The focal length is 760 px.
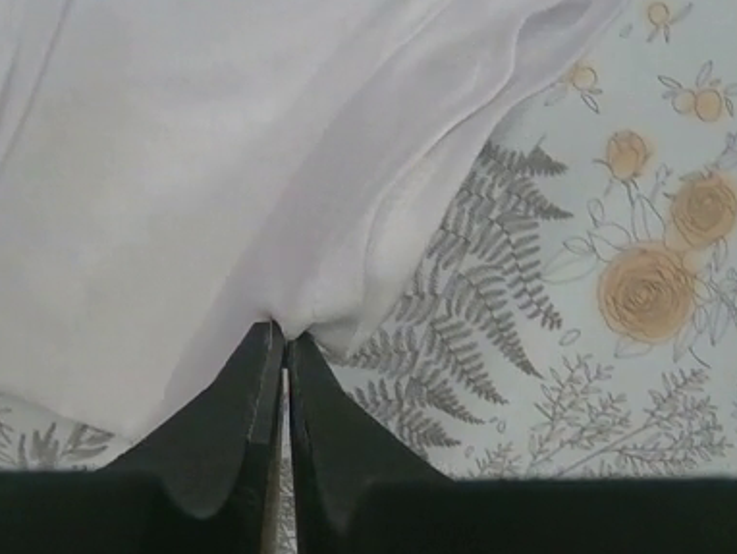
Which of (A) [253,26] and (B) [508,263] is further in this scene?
(B) [508,263]

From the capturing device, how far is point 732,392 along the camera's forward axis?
13.03 inches

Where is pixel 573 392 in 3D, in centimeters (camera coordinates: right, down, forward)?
(8.4, 4.7, 32.4)

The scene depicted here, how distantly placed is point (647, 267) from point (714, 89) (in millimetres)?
76

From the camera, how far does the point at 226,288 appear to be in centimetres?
30.0

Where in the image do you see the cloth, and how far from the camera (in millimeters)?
(168,72), 293 millimeters

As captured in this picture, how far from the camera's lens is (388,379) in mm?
315

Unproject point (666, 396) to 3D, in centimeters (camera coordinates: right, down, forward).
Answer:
(12.2, 4.9, 32.8)

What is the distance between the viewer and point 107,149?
0.962ft

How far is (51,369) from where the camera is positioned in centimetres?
30.0

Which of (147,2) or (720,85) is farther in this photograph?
(720,85)

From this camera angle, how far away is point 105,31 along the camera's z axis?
28.9 cm

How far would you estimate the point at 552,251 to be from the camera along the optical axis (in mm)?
317

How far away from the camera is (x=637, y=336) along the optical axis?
324 mm

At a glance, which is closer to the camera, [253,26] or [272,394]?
[272,394]

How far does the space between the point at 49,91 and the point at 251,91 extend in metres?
0.081

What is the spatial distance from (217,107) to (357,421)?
8.92 inches
